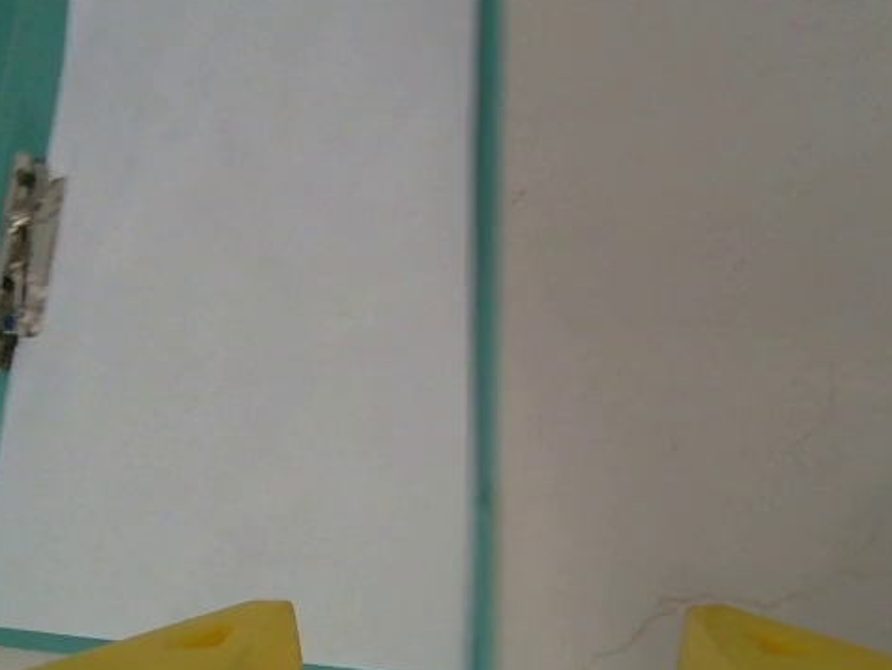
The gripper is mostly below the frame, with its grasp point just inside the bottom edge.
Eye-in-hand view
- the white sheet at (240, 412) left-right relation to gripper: left
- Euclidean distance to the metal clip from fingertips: 30 cm
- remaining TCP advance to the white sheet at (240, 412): 13 cm
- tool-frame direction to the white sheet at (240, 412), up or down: down
